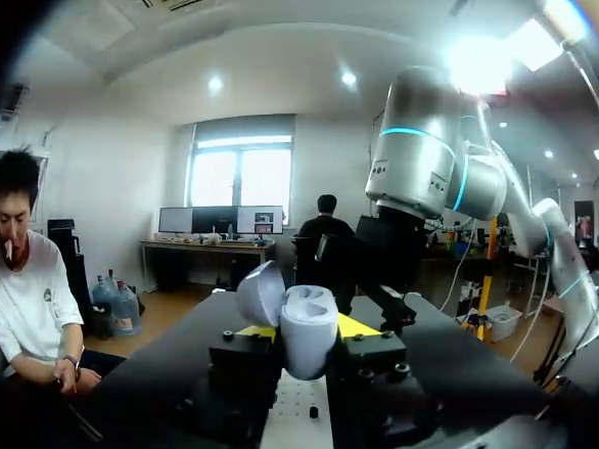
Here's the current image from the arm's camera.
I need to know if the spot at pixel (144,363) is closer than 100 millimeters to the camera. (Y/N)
N
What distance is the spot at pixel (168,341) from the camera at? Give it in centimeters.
The camera is separated from the spot at pixel (168,341) by 32.3 centimeters.
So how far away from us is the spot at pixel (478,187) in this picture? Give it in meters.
Relative to the camera, the spot at pixel (478,187) sits at a depth of 0.201 meters.
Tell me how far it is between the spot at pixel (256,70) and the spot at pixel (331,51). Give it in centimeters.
A straight line from the spot at pixel (256,70) to the spot at pixel (331,51) would be 80.6 centimeters long.
